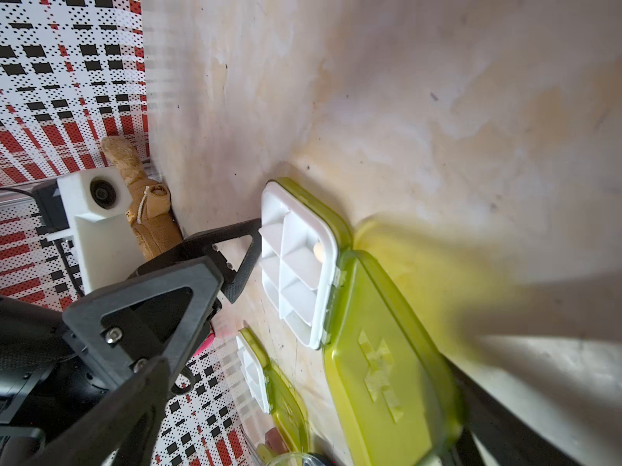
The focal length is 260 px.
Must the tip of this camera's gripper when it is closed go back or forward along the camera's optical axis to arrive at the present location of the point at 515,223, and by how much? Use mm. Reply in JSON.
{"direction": "back", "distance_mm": 18}

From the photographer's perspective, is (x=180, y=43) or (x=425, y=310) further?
(x=180, y=43)

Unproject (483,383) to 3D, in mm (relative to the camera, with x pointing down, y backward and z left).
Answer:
(51, -102, -63)

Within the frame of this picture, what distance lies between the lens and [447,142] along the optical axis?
0.278 feet

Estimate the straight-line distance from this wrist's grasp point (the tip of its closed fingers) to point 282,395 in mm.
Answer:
230

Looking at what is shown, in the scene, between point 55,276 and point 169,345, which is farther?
point 55,276

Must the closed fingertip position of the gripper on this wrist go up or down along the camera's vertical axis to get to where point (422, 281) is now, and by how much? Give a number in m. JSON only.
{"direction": "up", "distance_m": 0.031}

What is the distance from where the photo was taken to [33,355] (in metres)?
0.169

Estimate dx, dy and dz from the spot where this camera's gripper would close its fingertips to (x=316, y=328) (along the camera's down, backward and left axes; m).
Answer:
(0.004, -0.062, -0.009)

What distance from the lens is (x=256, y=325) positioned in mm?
308

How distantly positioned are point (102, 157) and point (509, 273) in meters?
0.829

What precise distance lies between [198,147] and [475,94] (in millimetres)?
289

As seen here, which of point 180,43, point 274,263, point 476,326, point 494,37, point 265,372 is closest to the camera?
point 494,37

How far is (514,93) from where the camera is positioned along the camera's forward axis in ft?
0.227

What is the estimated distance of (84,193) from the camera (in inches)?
6.21

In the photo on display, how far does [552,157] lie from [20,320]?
0.952 feet

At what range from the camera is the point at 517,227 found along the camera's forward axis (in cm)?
7.8

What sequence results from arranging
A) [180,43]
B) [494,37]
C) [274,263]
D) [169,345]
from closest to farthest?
[494,37], [169,345], [274,263], [180,43]

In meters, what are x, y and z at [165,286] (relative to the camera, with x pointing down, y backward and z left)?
(0.026, -0.133, 0.077)

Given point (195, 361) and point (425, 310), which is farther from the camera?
point (195, 361)

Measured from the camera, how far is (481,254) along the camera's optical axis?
8.8 cm

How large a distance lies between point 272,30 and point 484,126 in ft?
0.374

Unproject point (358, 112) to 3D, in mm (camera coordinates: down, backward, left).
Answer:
(-46, -107, -19)

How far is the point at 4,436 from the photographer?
0.168m

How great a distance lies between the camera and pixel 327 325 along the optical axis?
155mm

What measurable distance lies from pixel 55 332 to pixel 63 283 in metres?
0.604
